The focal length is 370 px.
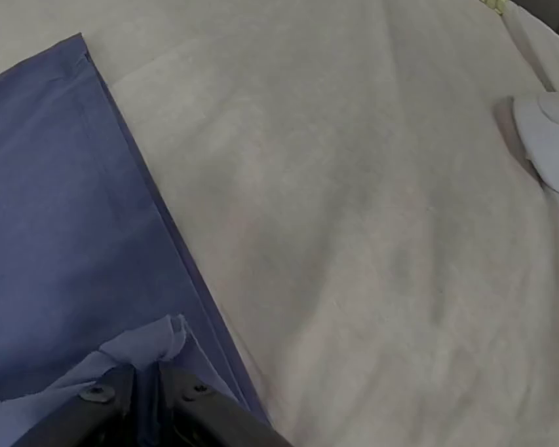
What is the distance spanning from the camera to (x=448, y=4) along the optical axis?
26.8cm

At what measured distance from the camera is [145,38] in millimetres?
222

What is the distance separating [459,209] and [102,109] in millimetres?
207

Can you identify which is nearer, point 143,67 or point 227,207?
point 227,207

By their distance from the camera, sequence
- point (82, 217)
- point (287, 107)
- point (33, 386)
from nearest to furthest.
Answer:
point (33, 386)
point (82, 217)
point (287, 107)

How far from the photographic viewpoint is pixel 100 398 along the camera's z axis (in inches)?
3.02

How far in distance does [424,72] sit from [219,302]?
195 millimetres

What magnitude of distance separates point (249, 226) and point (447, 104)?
15.3cm

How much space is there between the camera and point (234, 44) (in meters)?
0.223

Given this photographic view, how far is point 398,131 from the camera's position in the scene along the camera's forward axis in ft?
0.675

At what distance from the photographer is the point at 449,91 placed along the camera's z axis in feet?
0.745

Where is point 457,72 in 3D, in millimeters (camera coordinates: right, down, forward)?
(131, -99, 236)

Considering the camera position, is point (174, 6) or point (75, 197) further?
point (174, 6)

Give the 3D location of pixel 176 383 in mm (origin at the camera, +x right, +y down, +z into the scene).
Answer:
(-24, 42, 88)

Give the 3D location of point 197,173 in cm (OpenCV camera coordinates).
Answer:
(-4.0, -2.5, 18.1)

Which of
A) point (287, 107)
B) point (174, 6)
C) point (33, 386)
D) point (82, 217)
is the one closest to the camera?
point (33, 386)

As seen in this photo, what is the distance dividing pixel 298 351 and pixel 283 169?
0.087m

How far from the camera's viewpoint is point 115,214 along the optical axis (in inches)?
6.55

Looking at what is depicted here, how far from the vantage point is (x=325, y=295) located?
165 mm

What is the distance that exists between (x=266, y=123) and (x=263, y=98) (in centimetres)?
1.8

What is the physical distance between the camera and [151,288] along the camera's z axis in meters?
0.155

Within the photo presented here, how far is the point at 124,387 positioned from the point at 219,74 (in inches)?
7.20
